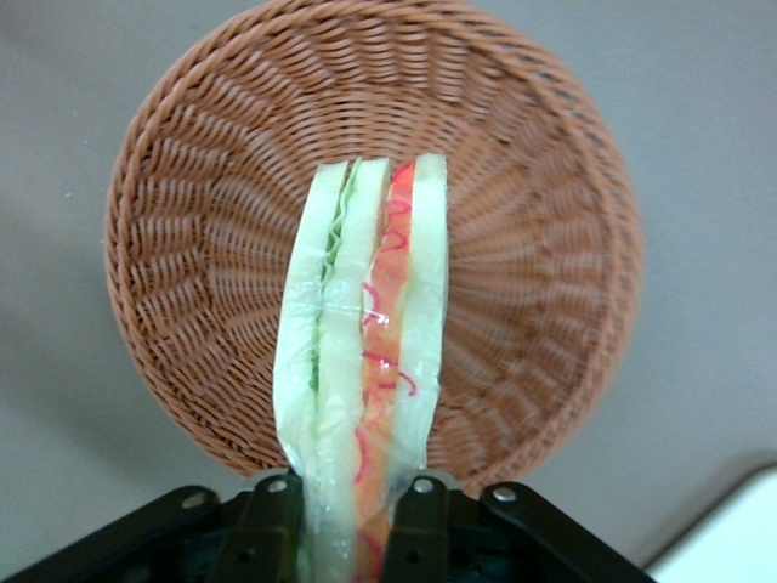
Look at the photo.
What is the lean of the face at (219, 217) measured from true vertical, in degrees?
87

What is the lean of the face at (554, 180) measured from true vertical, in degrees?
26

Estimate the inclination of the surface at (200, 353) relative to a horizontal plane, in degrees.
56

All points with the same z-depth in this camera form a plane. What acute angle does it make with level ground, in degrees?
15

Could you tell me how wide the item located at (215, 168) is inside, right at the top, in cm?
27

